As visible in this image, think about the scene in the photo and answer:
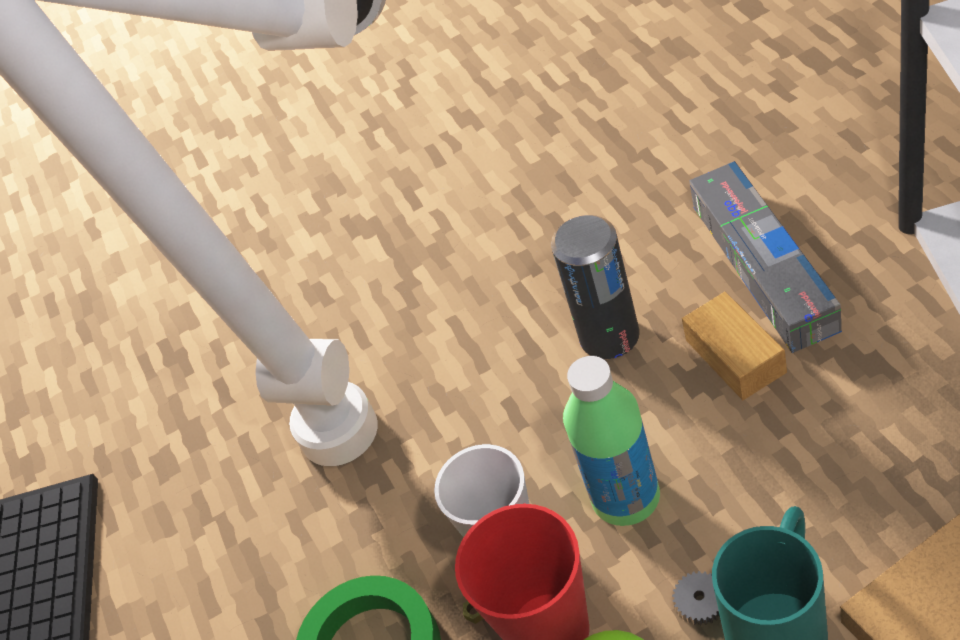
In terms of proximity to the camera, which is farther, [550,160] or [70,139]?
[550,160]

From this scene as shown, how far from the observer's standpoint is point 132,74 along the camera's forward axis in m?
1.532

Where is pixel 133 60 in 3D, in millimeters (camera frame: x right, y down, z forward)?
(-426, -319, 1551)

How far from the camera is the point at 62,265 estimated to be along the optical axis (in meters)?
1.343

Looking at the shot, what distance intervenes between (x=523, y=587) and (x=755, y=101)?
0.563 metres

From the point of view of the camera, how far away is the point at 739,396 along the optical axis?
1031mm

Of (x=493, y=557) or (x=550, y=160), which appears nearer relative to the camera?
(x=493, y=557)

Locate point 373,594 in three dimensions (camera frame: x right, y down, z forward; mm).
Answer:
(-82, 212, 974)

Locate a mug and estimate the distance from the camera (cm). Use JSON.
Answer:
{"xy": [771, 583], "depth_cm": 90.5}

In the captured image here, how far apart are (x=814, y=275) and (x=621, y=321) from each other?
0.536 feet

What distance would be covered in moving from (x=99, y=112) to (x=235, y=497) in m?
0.450

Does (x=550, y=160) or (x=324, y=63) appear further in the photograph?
(x=324, y=63)

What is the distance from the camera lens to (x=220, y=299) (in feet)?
2.957

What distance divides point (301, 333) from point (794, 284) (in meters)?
0.405

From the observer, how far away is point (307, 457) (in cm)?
109.7

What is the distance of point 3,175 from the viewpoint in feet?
4.818

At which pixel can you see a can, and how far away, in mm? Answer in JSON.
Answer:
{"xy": [596, 286], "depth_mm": 1010}

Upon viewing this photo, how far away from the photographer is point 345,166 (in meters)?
1.331

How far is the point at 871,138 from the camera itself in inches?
46.26
